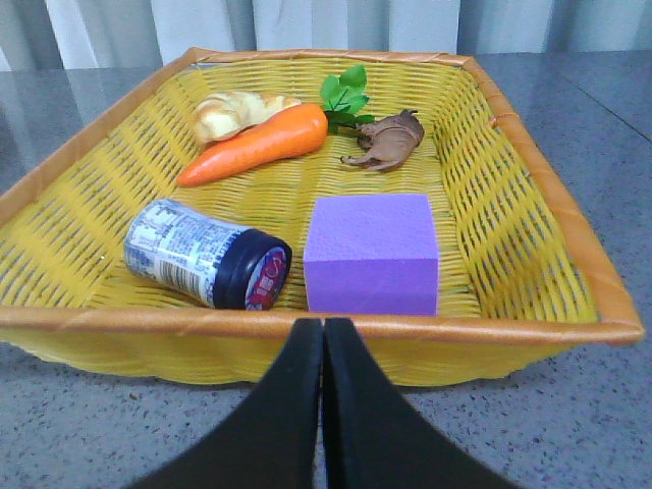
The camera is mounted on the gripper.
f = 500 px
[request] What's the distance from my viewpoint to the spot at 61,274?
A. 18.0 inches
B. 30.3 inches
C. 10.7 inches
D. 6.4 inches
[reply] C. 10.7 inches
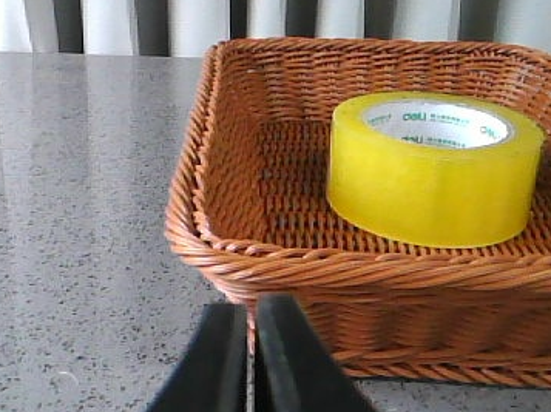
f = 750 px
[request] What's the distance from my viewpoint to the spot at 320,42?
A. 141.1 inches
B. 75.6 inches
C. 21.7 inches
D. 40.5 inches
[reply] C. 21.7 inches
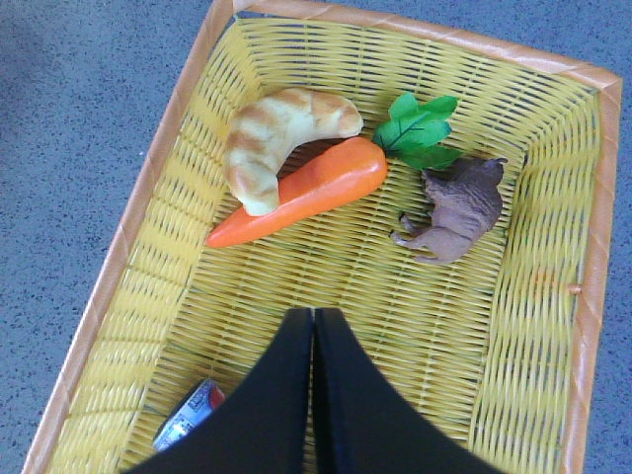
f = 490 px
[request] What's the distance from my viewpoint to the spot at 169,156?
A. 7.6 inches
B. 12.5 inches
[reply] B. 12.5 inches
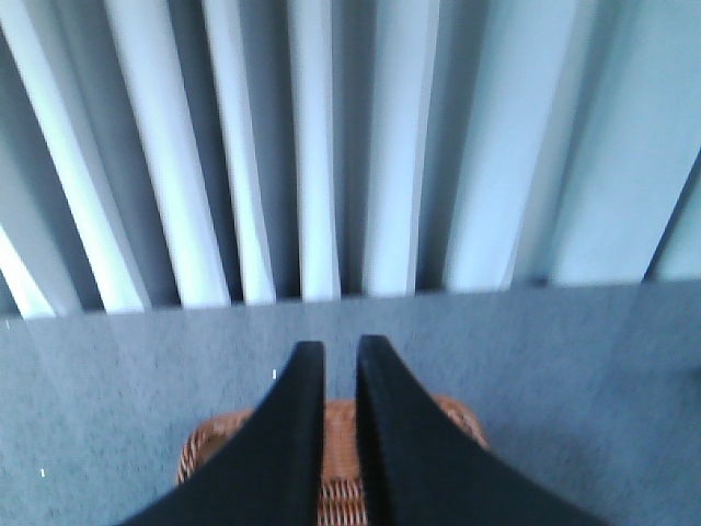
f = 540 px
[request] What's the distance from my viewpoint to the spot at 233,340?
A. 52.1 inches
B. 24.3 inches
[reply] B. 24.3 inches
